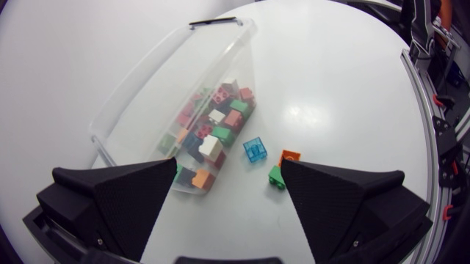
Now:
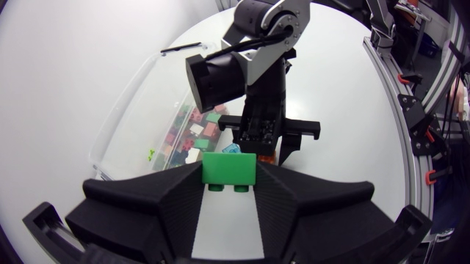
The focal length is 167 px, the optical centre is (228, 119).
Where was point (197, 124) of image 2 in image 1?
[218, 110]
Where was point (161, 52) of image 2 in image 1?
[190, 24]
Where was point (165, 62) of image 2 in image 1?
[192, 37]
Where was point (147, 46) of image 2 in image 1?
[176, 24]
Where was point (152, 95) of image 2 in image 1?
[173, 71]
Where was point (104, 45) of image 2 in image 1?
[130, 16]
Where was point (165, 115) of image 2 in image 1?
[184, 95]
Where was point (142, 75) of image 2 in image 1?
[165, 47]
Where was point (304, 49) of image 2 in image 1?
[342, 50]
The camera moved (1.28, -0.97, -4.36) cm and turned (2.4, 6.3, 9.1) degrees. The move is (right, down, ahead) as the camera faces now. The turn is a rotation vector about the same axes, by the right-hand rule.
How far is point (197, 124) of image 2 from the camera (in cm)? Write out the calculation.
In image 1: (218, 110)
Lens distortion: small
Without the rotation = (218, 110) rotated by (-2.4, -6.3, -9.1) degrees = (199, 120)
Shift in y = 120 - 124 = -4 px, too small to triangulate
Estimated depth: about 27.9 cm
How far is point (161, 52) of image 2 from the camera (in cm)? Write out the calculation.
In image 1: (190, 24)
Lens distortion: too large to triangulate
Estimated depth: about 32.8 cm
